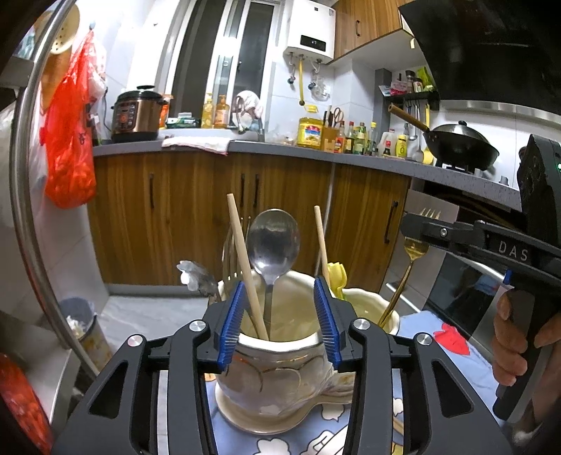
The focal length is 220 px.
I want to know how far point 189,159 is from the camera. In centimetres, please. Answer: Close to 80.4 centimetres.
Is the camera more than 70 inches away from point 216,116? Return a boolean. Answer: false
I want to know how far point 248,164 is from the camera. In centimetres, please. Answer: Approximately 88.9 centimetres.
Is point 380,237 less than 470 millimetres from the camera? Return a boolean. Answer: false
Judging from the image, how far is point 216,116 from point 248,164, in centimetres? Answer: Estimated: 70.2 centimetres.
